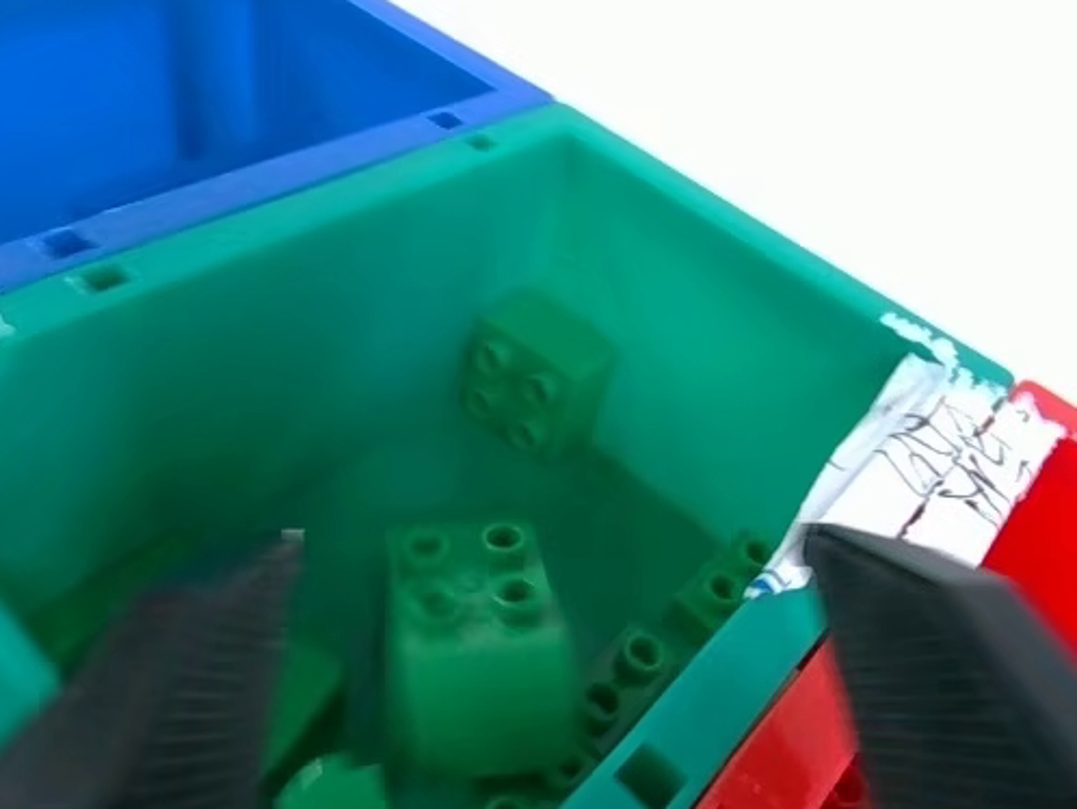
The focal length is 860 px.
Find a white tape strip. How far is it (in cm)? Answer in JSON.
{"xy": [926, 455], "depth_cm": 15.3}
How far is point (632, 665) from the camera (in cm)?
17.2
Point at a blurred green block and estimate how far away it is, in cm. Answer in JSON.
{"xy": [479, 639], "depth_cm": 16.0}
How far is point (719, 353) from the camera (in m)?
0.20
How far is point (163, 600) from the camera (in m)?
0.07
